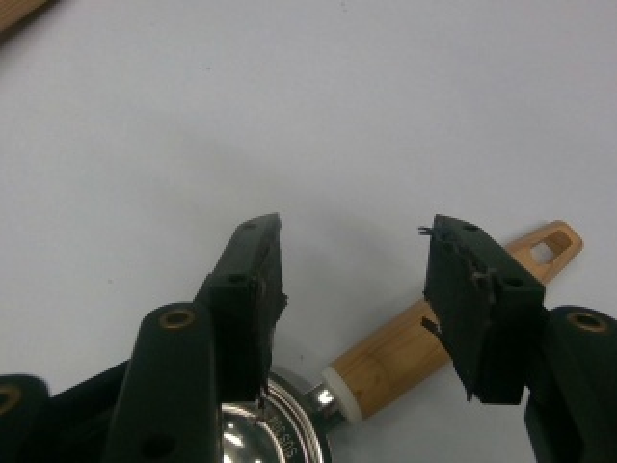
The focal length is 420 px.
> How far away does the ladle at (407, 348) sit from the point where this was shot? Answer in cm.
Depth: 14.2 cm.
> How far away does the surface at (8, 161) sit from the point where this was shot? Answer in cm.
Depth: 18.2 cm.
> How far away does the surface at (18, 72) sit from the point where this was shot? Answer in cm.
Depth: 20.1 cm.
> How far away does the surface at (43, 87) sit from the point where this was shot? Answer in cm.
Depth: 19.9 cm.
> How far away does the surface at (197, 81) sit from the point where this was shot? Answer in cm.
Depth: 20.6 cm.
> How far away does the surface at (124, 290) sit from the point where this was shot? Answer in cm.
Depth: 16.4 cm.
